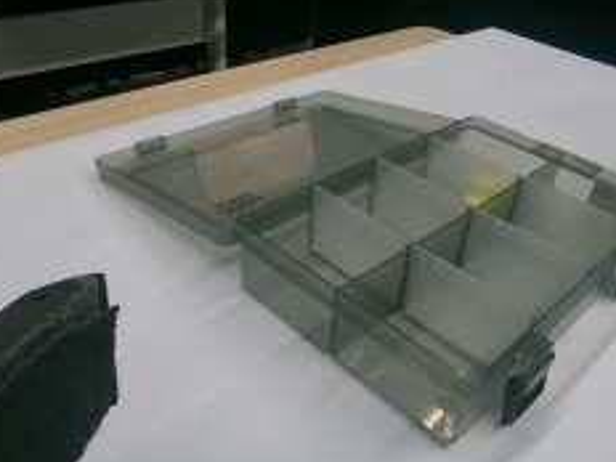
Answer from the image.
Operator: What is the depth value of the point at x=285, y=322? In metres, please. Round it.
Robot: Approximately 0.27 m
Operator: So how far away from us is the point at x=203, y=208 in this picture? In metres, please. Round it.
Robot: Approximately 0.31 m
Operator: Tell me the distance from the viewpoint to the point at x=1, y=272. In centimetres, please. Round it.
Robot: Approximately 29 cm
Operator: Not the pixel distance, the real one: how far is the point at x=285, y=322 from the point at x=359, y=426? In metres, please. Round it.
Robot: Approximately 0.06 m
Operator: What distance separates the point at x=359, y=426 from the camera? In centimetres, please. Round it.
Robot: Approximately 22 cm
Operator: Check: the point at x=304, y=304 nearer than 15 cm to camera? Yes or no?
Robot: No
